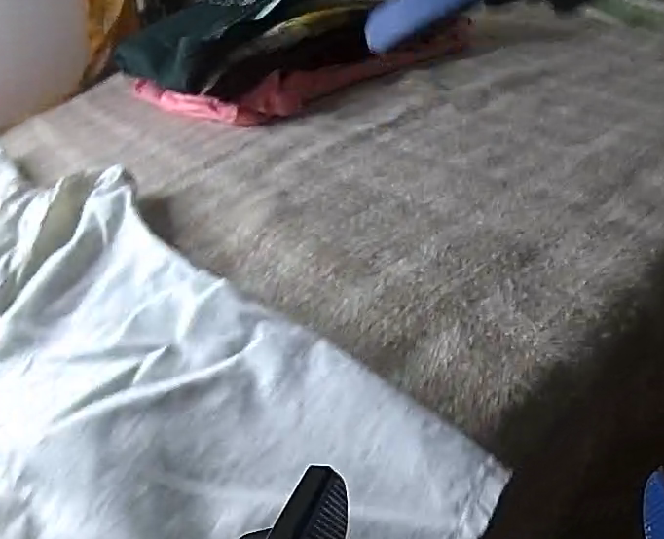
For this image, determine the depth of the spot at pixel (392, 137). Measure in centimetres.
Approximately 32.9 centimetres.
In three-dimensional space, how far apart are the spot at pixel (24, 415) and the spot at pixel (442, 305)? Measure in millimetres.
It comes to 153 millimetres.
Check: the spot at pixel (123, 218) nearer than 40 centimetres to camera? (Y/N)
Y
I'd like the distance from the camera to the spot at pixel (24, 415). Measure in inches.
Roughly 7.3 inches from the viewpoint.
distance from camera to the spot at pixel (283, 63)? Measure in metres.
Estimated at 0.396 metres.
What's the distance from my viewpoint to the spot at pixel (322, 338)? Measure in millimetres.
Roughly 203 millimetres from the viewpoint.
